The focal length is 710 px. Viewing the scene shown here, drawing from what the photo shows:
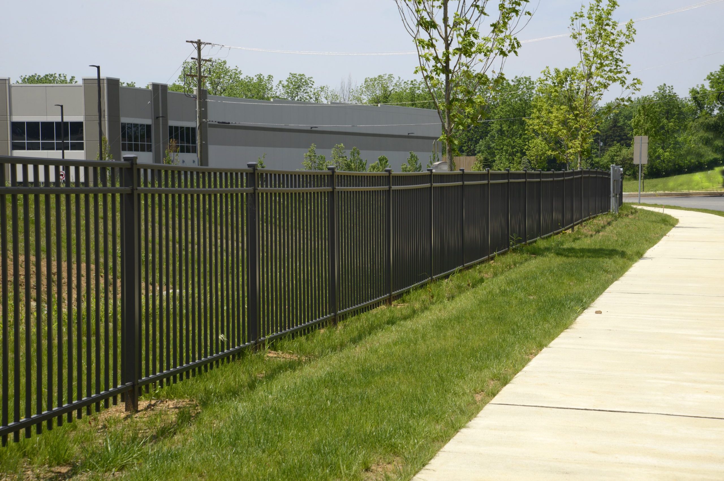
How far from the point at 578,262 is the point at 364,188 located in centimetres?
662

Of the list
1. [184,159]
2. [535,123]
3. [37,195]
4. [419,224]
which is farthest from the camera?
[184,159]

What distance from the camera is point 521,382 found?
246 inches

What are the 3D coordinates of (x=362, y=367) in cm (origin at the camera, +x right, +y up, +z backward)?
(0, -120, -672)

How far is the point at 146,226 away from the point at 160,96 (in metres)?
68.2

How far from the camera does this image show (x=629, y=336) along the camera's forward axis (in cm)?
803

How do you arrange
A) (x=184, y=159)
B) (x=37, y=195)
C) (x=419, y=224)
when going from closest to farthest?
(x=37, y=195) < (x=419, y=224) < (x=184, y=159)

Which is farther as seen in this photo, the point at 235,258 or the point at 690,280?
the point at 690,280

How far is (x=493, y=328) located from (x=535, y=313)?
1062 mm

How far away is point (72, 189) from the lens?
4707 millimetres

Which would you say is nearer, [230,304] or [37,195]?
[37,195]

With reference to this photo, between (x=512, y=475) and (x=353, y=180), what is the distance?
538 centimetres

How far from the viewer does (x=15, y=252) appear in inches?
173

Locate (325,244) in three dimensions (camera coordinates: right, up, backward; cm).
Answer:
(-44, -5, -841)

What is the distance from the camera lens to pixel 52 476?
4.19 metres

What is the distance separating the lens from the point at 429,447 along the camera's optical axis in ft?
15.3

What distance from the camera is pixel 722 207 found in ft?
140

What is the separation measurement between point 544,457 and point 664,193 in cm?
6859

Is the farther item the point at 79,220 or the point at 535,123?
the point at 535,123

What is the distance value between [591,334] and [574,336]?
0.23 meters

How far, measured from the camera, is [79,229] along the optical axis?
16.1 ft

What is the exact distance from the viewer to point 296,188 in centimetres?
774

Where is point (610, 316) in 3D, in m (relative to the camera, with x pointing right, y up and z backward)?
(3.20, -0.98, -9.16)
